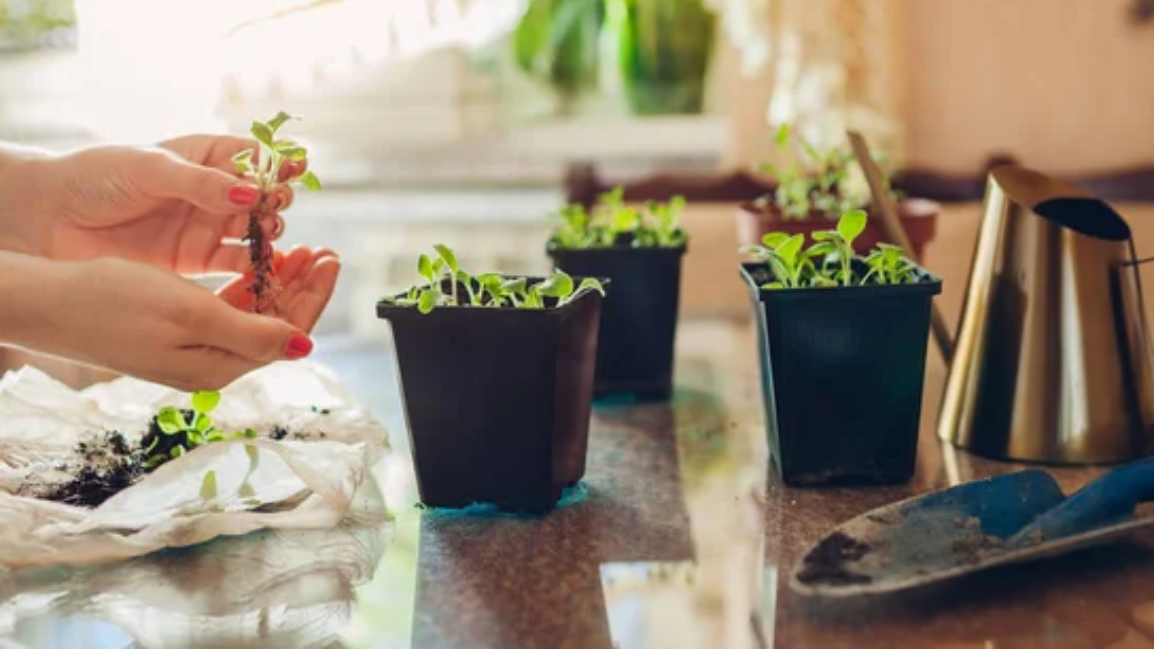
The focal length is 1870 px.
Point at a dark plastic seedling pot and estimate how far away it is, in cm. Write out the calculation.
Location: (497, 399)
Edges: (493, 308), (503, 510)
Size in pixels = sqrt((503 - 493)^2 + (510 - 308)^2) = 202 px
Real size: about 10.3 cm
Depth = focal length * real size / size in pixels = 1870 * 10.3 / 202 = 95.4 cm
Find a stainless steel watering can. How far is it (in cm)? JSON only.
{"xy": [1074, 334], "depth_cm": 103.3}
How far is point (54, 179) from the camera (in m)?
1.094
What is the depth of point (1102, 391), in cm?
103.4
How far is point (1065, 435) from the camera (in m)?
1.035
